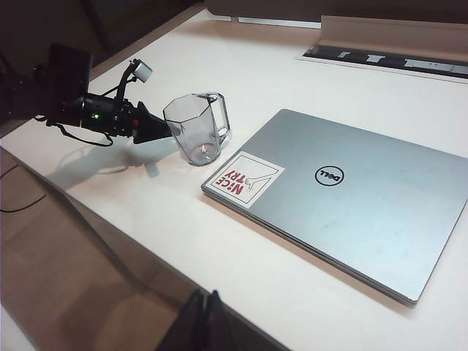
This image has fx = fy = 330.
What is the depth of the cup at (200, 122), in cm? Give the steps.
Physical size ≈ 11.8 cm
Edge pixels: (187, 95), (218, 156)
Size in pixels = √((218 - 187)² + (156 - 95)²) = 68 px
Depth = focal length × physical size / size in pixels = 330 × 11.8 / 68 = 57.3 cm
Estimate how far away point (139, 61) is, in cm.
51.0
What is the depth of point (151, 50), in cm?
100.9
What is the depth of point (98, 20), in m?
2.782
